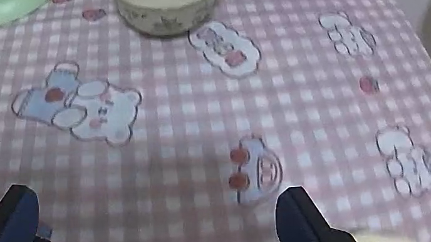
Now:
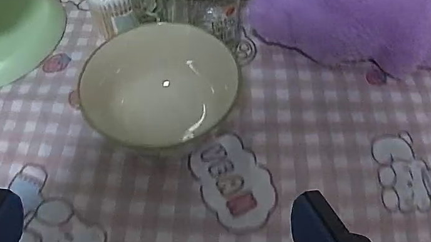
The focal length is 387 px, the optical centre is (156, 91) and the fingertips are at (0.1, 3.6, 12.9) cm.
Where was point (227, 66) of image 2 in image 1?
out of view
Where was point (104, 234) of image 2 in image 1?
[139, 94]
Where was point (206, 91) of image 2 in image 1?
out of view
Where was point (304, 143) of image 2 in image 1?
[270, 21]
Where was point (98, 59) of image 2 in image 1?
out of view
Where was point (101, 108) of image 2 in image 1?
[124, 1]
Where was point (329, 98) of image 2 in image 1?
out of view
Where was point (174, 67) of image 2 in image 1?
out of view
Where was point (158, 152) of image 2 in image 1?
[168, 30]
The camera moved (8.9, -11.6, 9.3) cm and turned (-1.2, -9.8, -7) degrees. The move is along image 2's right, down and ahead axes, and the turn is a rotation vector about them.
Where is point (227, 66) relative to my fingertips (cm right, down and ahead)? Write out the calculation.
In image 1: out of view, so can't triangulate
Depth by eye ≈ 29.8 cm
Right of the camera = (x − centre x) × depth / focal length = (227 − 156) × 29.8 / 387 = 5.5 cm
Down from the camera = (y − centre y) × depth / focal length = (66 − 91) × 29.8 / 387 = -1.9 cm
Offset = (right, down, depth) − fingertips = (5.5, -1.9, 29.8) − (0.1, 3.6, 12.9) = (5.4, -5.5, 16.9) cm
If I closed now, would that point be between the fingertips? no
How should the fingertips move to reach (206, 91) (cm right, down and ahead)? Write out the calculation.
In image 1: out of view, so can't triangulate
Depth by eye ≈ 31.8 cm
Right of the camera = (x − centre x) × depth / focal length = (206 − 156) × 31.8 / 387 = 4.1 cm
Down from the camera = (y − centre y) × depth / focal length = (91 − 91) × 31.8 / 387 = 0.0 cm
Offset = (right, down, depth) − fingertips = (4.1, 0.0, 31.8) − (0.1, 3.6, 12.9) = (4.0, -3.6, 18.9) cm
If I closed now, would that point be between the fingertips? no
